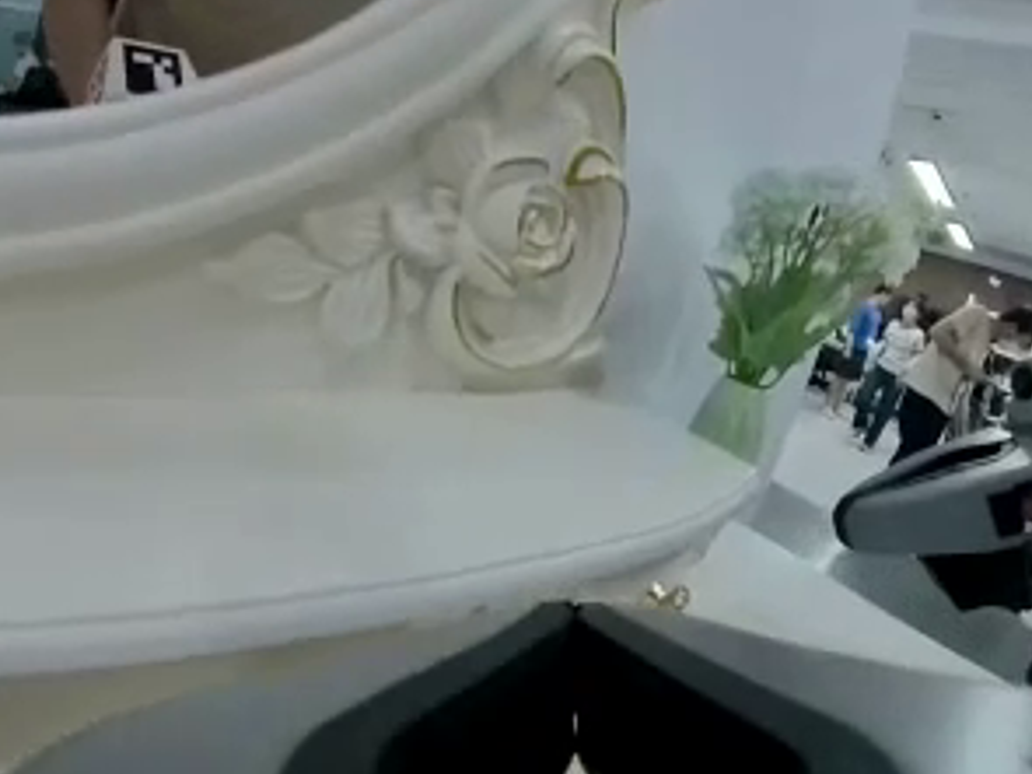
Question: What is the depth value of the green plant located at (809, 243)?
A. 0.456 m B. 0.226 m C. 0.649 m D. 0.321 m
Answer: D

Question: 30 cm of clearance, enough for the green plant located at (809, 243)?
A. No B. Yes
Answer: B

